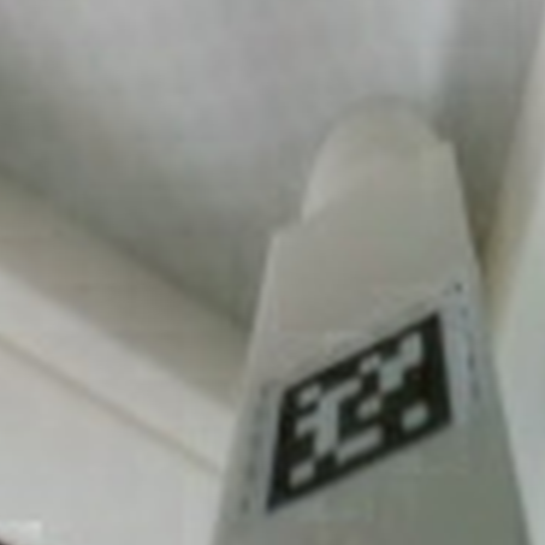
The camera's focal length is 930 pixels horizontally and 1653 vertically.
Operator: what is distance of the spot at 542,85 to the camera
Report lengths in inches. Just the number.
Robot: 6.6
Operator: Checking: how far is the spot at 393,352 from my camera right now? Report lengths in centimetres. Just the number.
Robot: 10.7
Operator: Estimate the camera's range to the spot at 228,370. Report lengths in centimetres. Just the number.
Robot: 17.8
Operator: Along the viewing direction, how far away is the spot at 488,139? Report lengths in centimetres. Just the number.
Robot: 18.1
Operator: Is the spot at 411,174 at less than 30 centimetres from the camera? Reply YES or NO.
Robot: YES
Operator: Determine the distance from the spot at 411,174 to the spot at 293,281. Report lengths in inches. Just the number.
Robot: 1.0
